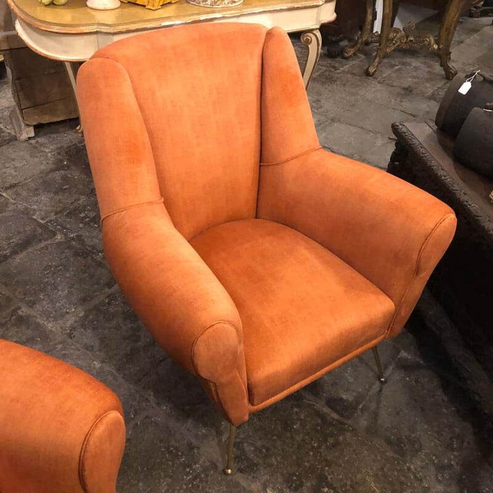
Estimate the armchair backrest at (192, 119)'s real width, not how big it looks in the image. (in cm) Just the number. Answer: 57.4
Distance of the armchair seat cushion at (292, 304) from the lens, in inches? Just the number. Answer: 72.0
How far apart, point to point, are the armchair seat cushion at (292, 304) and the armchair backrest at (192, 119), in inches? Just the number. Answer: 21.2
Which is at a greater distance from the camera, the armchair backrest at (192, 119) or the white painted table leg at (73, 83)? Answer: white painted table leg
